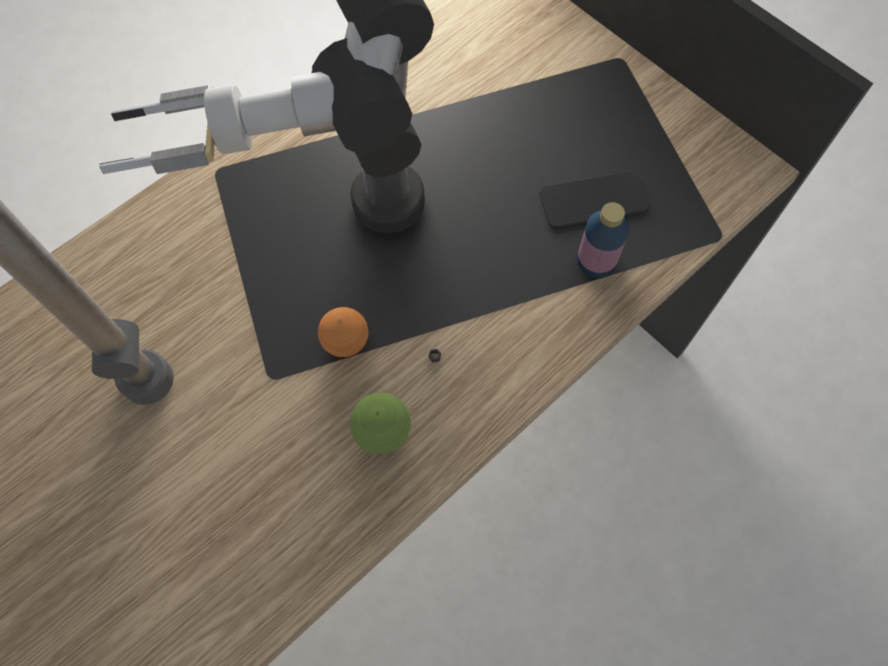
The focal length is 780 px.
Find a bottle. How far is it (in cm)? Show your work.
Pixel: (603, 241)
Edges: (585, 232), (623, 247)
Size in the image = √((623 - 585)² + (247 - 232)²) = 41 px
True size ≈ 5.5 cm
Depth = focal length × true size / size in the image = 780 × 5.5 / 41 = 104.6 cm
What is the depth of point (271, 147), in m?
1.224
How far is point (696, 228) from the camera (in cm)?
115.4
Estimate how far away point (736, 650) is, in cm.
161.0
